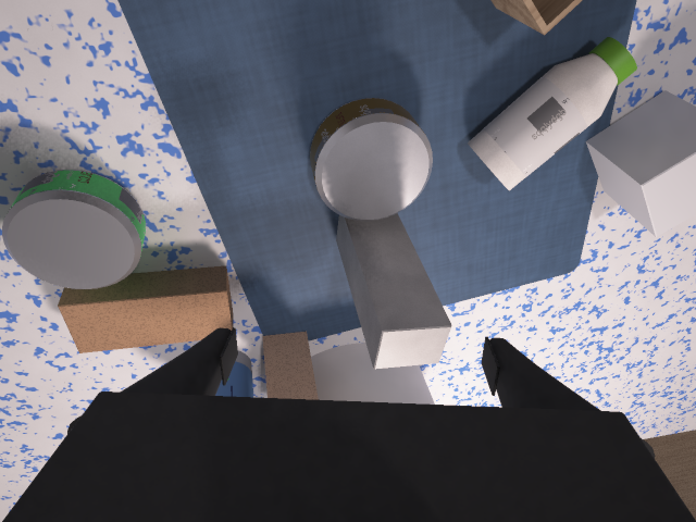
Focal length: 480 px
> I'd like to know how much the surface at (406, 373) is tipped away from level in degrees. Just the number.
88
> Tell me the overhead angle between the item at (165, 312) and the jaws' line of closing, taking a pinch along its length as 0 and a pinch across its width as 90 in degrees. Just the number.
3
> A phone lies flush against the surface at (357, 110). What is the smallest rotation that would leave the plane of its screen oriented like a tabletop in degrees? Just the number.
90
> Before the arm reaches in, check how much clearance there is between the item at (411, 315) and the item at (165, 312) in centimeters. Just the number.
9.5
